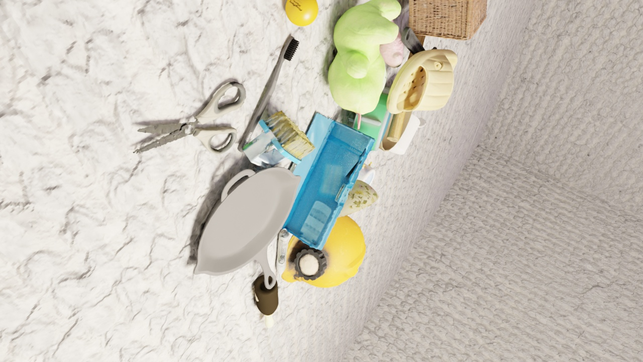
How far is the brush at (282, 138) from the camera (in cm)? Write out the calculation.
Opposite edges: (258, 121), (300, 161)
Actual size parallel to the image plane: about 8.4 cm
Size in the image = sqrt((300 - 258)^2 + (161 - 121)^2) = 58 px
Focal length: about 460 px
Depth = focal length * actual size / size in the image = 460 * 8.4 / 58 = 66.6 cm
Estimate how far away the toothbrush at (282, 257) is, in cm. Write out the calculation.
Opposite edges: (286, 229), (276, 279)
Actual size parallel to the image plane: about 10.3 cm
Size in the image = sqrt((286 - 276)^2 + (279 - 229)^2) = 51 px
Depth = focal length * actual size / size in the image = 460 * 10.3 / 51 = 92.9 cm
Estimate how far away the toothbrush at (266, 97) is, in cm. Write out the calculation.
Opposite edges: (293, 37), (240, 151)
Actual size parallel to the image plane: about 16.7 cm
Size in the image = sqrt((293 - 240)^2 + (151 - 37)^2) = 126 px
Depth = focal length * actual size / size in the image = 460 * 16.7 / 126 = 61.0 cm
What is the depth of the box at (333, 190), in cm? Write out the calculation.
Opposite edges: (346, 125), (292, 234)
Actual size parallel to the image plane: about 21.6 cm
Size in the image = sqrt((346 - 292)^2 + (234 - 125)^2) = 122 px
Depth = focal length * actual size / size in the image = 460 * 21.6 / 122 = 81.4 cm
